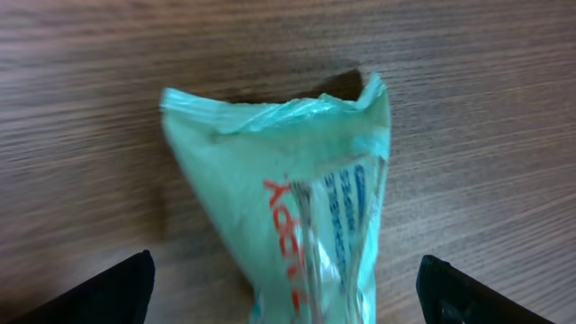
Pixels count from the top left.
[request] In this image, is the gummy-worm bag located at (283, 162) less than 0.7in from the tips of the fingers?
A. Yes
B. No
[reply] B
